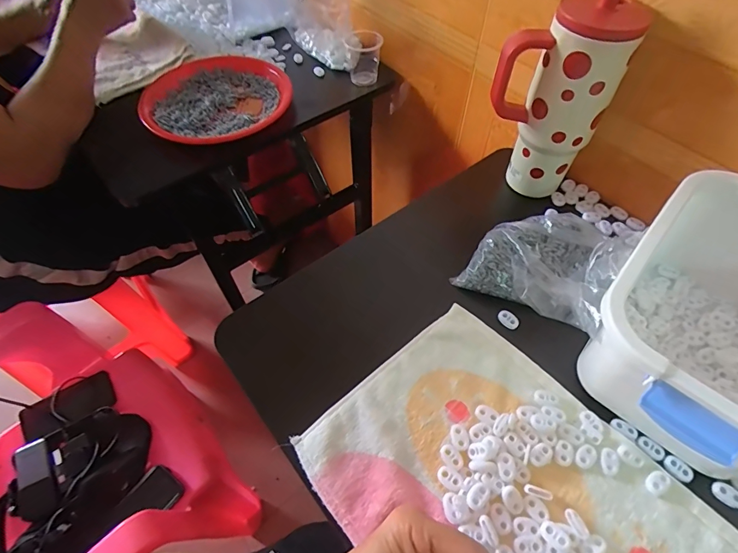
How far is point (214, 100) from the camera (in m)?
0.638
